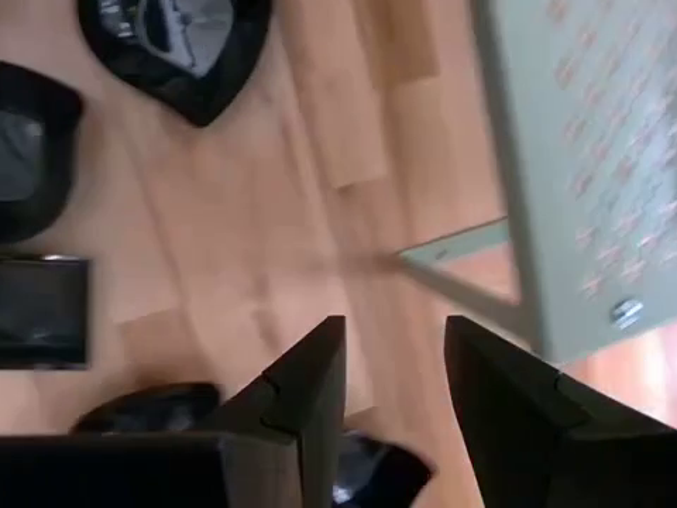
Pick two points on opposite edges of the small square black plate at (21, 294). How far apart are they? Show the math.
True span: about 6.1 cm
Edge pixels: (21, 256), (21, 369)
Span in pixels = 369 - 256 = 113 px
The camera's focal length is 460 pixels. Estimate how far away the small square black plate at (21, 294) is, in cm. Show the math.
Distance from the camera = focal length * true span / span in pixels = 460 * 6.1 / 113 = 24.8 cm
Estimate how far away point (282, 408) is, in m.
0.063
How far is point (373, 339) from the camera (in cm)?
29.5
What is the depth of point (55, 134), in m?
0.217
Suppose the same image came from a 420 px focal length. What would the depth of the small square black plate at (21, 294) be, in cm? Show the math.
Distance from the camera = focal length * true span / span in pixels = 420 * 6.1 / 113 = 22.7 cm
